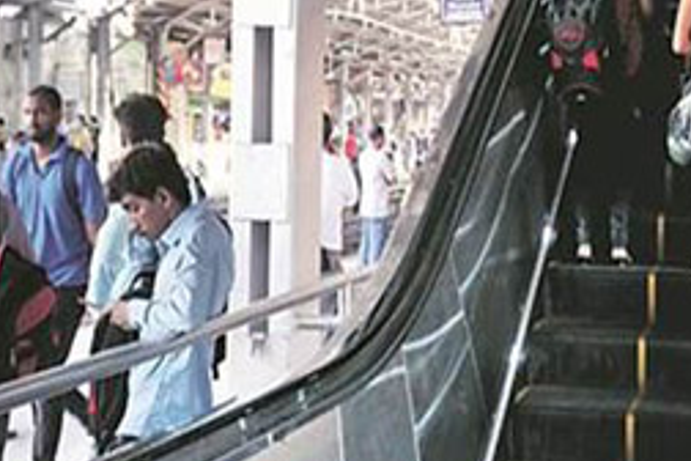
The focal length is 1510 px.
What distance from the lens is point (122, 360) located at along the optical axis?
3.33 metres

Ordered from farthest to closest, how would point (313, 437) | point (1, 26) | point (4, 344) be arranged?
point (1, 26) > point (4, 344) > point (313, 437)

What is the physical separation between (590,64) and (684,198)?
79cm

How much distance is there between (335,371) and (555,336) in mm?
1803

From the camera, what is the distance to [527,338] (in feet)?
17.2

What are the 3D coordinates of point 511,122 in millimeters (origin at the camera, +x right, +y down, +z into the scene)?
(618, -403, 5572)

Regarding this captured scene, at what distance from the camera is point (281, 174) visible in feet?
19.6

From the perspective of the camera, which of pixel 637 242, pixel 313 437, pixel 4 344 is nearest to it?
pixel 313 437

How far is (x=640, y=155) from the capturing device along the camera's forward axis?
6147 millimetres

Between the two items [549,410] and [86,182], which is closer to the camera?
[549,410]

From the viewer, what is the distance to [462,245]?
4757 millimetres

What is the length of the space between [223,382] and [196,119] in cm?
2201

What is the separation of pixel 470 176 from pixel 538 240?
42.2 inches

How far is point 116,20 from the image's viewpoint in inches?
870

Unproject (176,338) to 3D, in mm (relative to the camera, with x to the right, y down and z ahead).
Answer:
(-390, 251, 3558)

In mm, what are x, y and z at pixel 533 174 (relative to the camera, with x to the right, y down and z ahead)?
(732, -219, 5829)

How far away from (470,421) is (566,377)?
655 millimetres

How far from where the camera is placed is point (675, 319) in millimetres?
5281

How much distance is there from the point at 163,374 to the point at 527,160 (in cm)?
192

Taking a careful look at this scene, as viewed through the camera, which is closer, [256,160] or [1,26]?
[256,160]

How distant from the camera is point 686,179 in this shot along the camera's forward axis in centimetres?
612

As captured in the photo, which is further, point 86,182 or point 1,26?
point 1,26

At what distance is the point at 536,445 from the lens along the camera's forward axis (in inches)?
193
